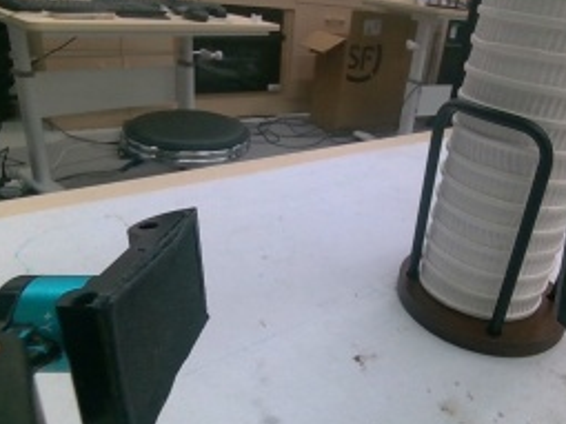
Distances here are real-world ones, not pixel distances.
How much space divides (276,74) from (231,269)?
8.920ft

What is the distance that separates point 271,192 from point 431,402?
0.830 ft

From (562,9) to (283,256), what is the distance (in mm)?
219

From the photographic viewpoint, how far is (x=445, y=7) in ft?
6.93

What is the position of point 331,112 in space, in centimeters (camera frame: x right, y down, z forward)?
(28.3, -56.2, 273.3)

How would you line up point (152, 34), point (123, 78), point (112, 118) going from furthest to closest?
point (112, 118)
point (123, 78)
point (152, 34)

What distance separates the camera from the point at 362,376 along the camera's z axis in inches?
9.36

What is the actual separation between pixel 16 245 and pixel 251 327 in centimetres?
17.2

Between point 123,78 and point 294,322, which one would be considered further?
point 123,78

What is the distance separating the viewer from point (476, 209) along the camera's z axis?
0.25 metres

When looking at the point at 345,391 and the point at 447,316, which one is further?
the point at 447,316

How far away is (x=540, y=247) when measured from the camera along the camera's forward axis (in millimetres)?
243

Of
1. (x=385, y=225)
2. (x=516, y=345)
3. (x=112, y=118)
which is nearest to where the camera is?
(x=516, y=345)

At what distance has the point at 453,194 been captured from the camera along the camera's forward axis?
0.845 feet

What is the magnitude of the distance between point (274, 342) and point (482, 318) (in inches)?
4.69

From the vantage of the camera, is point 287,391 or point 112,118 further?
point 112,118

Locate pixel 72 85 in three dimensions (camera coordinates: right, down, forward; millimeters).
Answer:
(-721, -436, 1776)

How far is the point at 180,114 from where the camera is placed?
1.38 m

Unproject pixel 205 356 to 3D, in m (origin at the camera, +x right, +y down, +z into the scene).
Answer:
(-0.039, 0.073, 0.246)

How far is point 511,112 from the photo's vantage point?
8.72 inches

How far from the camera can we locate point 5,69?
6.958 ft

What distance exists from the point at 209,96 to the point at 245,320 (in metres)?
2.58

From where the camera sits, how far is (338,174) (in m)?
0.48
